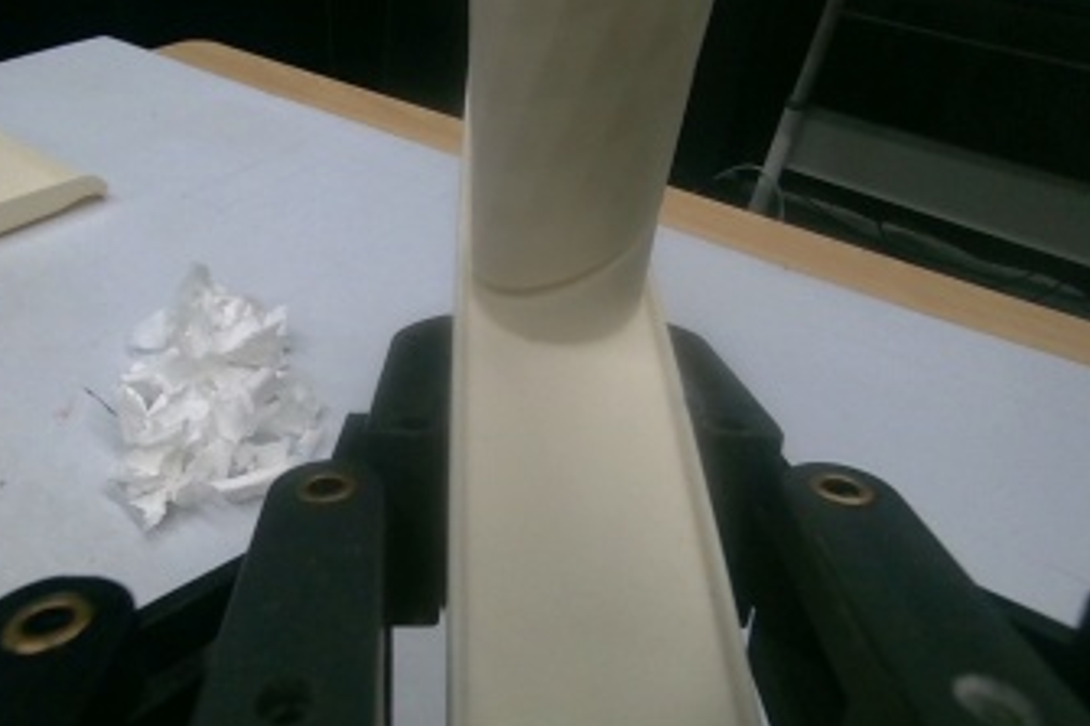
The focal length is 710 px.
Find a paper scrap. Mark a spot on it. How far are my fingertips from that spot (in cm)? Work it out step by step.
Where the fingertips would meet: at (539, 395), depth ~ 11.2 cm
Paper scrap: at (219, 411), depth ~ 28.2 cm
Ahead = object depth - fingertip depth = 28.2 - 11.2 = 17.0 cm
Right of the fingertips ~ -11.4 cm
Down from the fingertips ~ 1.6 cm
Total distance = sqrt(ahead**2 + right**2 + down**2) = sqrt(17.0**2 + (-11.4)**2 + 1.6**2) = 20.5 cm
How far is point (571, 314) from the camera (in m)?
0.092
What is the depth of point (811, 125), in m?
1.529
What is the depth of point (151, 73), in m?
0.557
